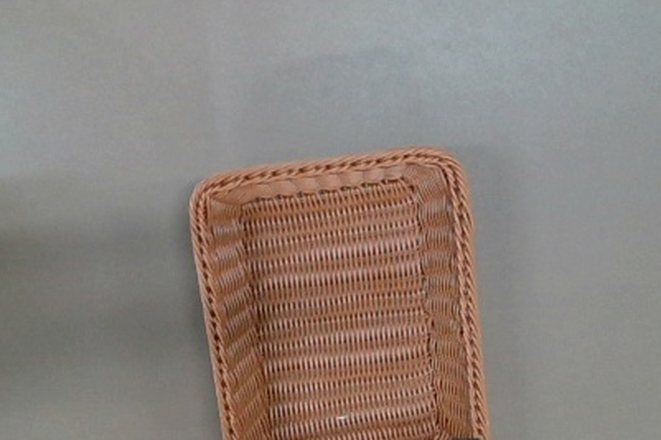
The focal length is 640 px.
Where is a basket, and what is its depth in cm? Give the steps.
Position in the image: (337, 262)
Opposite edges: (211, 355), (477, 321)
Span in pixels = √((477 − 211)² + (355 − 321)²) = 268 px
Real span ≈ 24.3 cm
Depth = focal length × real span ÷ span in pixels = 640 × 24.3 ÷ 268 = 58.0 cm
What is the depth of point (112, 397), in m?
0.66
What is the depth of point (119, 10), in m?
0.60
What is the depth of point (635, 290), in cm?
61.6
